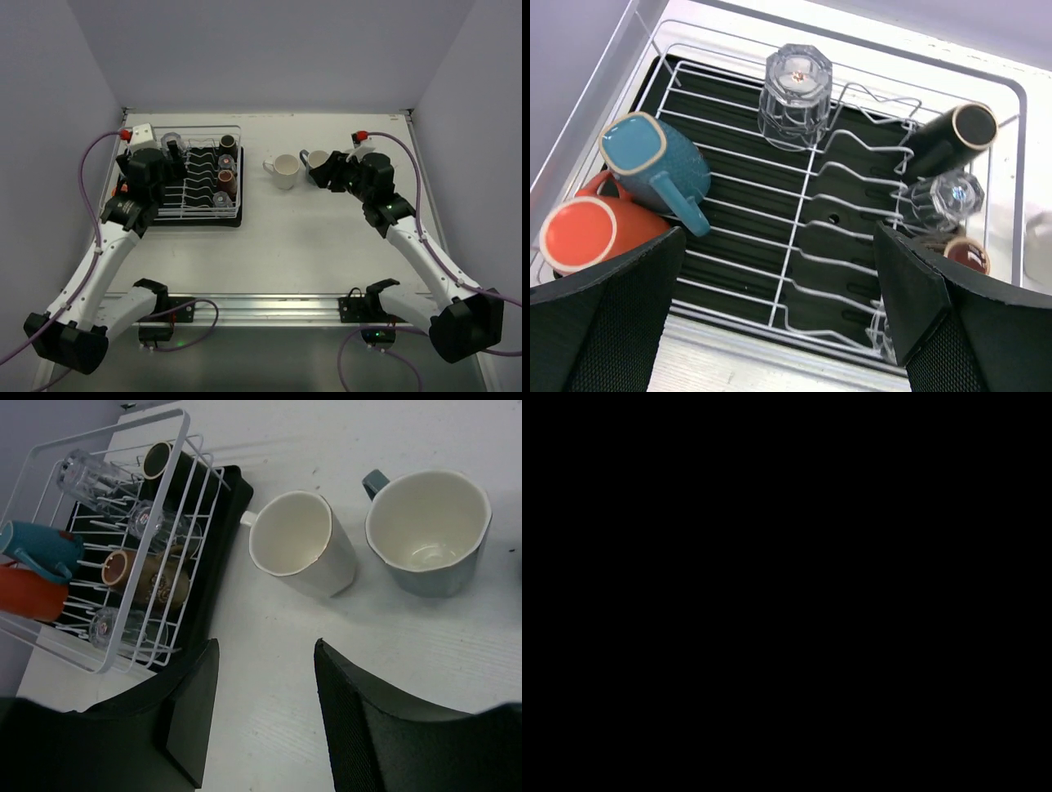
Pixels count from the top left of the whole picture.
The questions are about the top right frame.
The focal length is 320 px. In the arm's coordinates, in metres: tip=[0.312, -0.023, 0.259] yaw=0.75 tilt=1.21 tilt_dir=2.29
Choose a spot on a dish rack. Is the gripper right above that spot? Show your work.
Dish rack: at (743, 205)
Spot straight below the gripper: (770, 289)
Gap right in the image ≈ -0.033 m
Gap up in the image ≈ 0.091 m
Image right, in the arm's axes = (cos(yaw), sin(yaw)) = (cos(0.75), sin(0.75)) = (0.732, 0.682)
Image up, in the arm's axes = (-sin(yaw), cos(yaw)) = (-0.682, 0.732)
Move = gap right · image right + gap up · image up = -0.033 · (0.732, 0.682) + 0.091 · (-0.682, 0.732) = (-0.086, 0.044) m
Goal = tip + move = (0.312, -0.023) + (-0.086, 0.044) = (0.226, 0.021) m
Length of the move = √((-0.086)² + 0.044²) = 0.097 m
Lined up (within 0.02 m)? 0.097 ≥ 0.02, so no
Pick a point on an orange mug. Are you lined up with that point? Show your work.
Orange mug: at (575, 236)
Spot straight below the gripper: (770, 289)
Gap right in the image ≈ -0.146 m
Gap up in the image ≈ 0.027 m
Image right, in the arm's axes = (cos(yaw), sin(yaw)) = (cos(0.75), sin(0.75)) = (0.732, 0.682)
Image up, in the arm's axes = (-sin(yaw), cos(yaw)) = (-0.682, 0.732)
Move = gap right · image right + gap up · image up = -0.146 · (0.732, 0.682) + 0.027 · (-0.682, 0.732) = (-0.125, -0.080) m
Goal = tip + move = (0.312, -0.023) + (-0.125, -0.080) = (0.187, -0.103) m
Length of the move = √((-0.125)² + (-0.080)²) = 0.148 m
Lined up (within 0.02 m)? 0.148 ≥ 0.02, so no
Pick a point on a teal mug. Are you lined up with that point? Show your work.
Teal mug: at (653, 163)
Spot straight below the gripper: (770, 289)
Gap right in the image ≈ -0.098 m
Gap up in the image ≈ 0.087 m
Image right, in the arm's axes = (cos(yaw), sin(yaw)) = (cos(0.75), sin(0.75)) = (0.732, 0.682)
Image up, in the arm's axes = (-sin(yaw), cos(yaw)) = (-0.682, 0.732)
Move = gap right · image right + gap up · image up = -0.098 · (0.732, 0.682) + 0.087 · (-0.682, 0.732) = (-0.131, -0.003) m
Goal = tip + move = (0.312, -0.023) + (-0.131, -0.003) = (0.181, -0.026) m
Length of the move = √((-0.131)² + (-0.003)²) = 0.131 m
Lined up (within 0.02 m)? 0.131 ≥ 0.02, so no
